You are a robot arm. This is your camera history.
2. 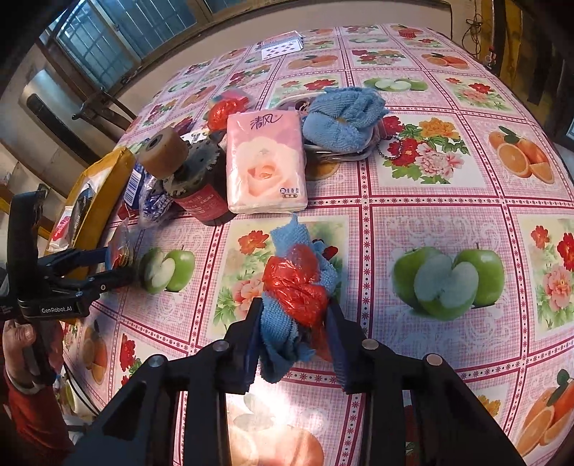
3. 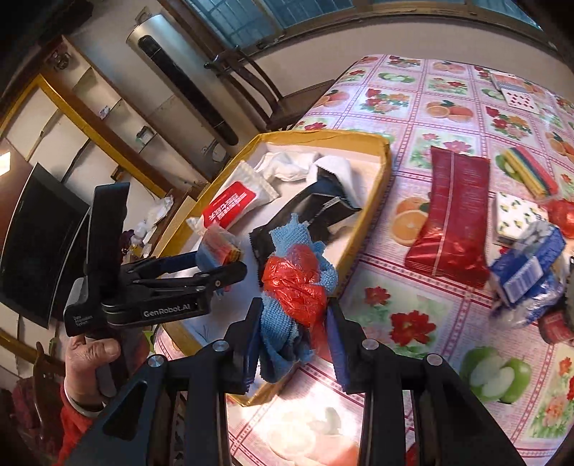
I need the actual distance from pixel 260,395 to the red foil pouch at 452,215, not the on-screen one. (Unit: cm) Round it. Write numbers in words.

twenty-three centimetres

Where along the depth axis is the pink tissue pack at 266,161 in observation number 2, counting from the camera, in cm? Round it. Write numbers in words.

fourteen centimetres

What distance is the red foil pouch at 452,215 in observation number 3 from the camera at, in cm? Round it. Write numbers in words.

seventeen centimetres

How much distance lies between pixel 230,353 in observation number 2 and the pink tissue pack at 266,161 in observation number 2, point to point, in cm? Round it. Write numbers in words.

twelve centimetres

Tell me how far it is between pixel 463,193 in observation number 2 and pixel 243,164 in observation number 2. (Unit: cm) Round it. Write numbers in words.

seventeen centimetres

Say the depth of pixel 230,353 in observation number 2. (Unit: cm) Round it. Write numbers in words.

seven centimetres

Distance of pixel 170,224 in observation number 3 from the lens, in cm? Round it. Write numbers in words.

one hundred forty-seven centimetres

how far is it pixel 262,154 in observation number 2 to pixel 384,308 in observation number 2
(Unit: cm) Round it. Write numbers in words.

thirteen centimetres

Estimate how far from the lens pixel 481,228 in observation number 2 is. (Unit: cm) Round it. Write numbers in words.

twelve centimetres

